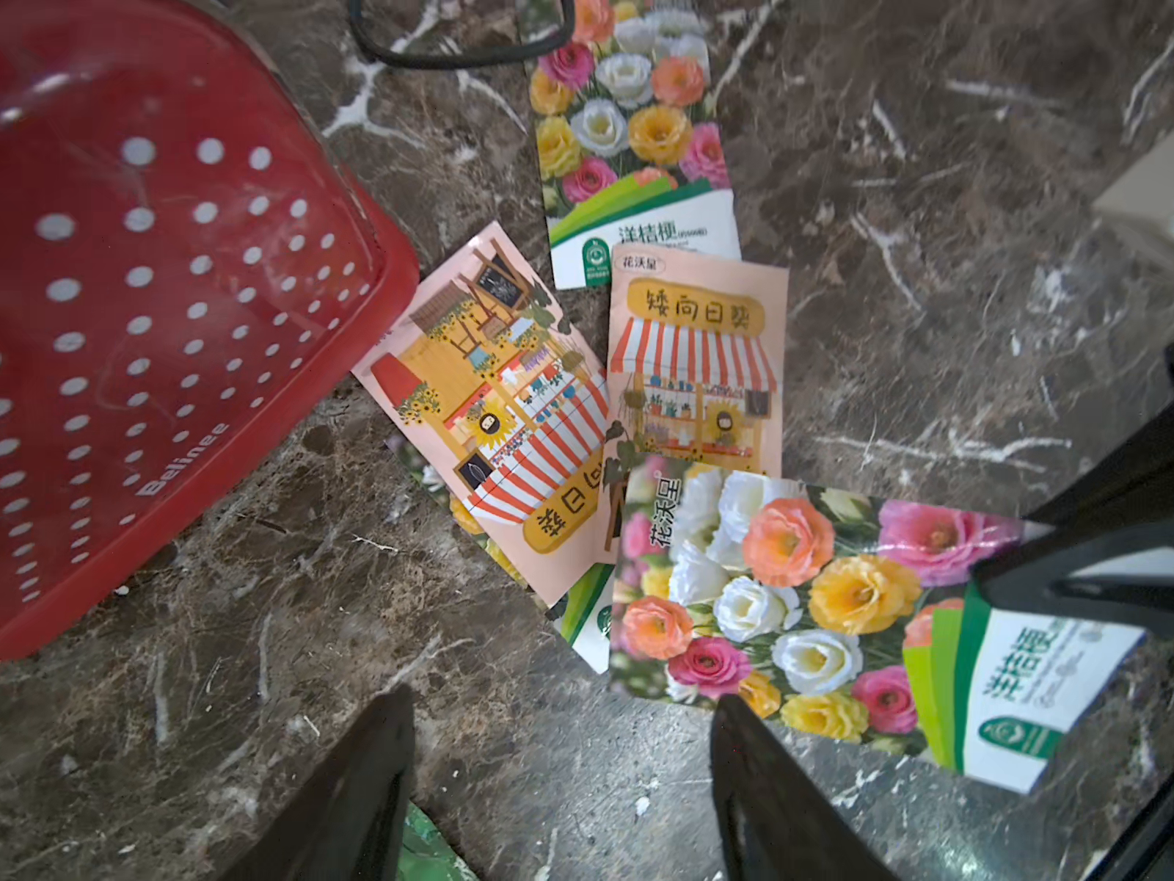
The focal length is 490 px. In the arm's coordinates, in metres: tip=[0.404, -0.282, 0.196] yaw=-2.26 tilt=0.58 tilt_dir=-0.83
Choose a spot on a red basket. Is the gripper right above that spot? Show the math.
Red basket: at (133, 273)
Going straight down, the gripper lands at: (528, 575)
Offset right in the image ~ -0.111 m
Offset up in the image ~ 0.097 m
Image right, in the arm's axes = (cos(yaw), sin(yaw)) = (cos(-2.26), sin(-2.26)) = (-0.636, -0.772)
Image up, in the arm's axes = (-sin(yaw), cos(yaw)) = (0.772, -0.636)
Move = offset right * image right + offset up * image up = -0.111 * (-0.636, -0.772) + 0.097 * (0.772, -0.636) = (0.145, 0.024) m
Target = tip + move = (0.404, -0.282) + (0.145, 0.024) = (0.549, -0.258) m
Length of the move = sqrt(0.145**2 + 0.024**2) = 0.147 m
Lined up (within 0.02 m)? 0.147 >= 0.02, so no
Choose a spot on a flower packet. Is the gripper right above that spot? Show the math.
Flower packet: at (794, 597)
Going straight down, the gripper lands at: (528, 575)
Offset right in the image ~ 0.096 m
Offset up in the image ~ 0.005 m, after correcting for the viewing angle (in raw pixels, the point is below the landing spot)
Image right, in the arm's axes = (cos(yaw), sin(yaw)) = (cos(-2.26), sin(-2.26)) = (-0.636, -0.772)
Image up, in the arm's axes = (-sin(yaw), cos(yaw)) = (0.772, -0.636)
Move = offset right * image right + offset up * image up = 0.096 * (-0.636, -0.772) + 0.005 * (0.772, -0.636) = (-0.057, -0.077) m
Target = tip + move = (0.404, -0.282) + (-0.057, -0.077) = (0.347, -0.359) m
Length of the move = sqrt((-0.057)**2 + (-0.077)**2) = 0.096 m
Lined up (within 0.02 m)? 0.096 >= 0.02, so no
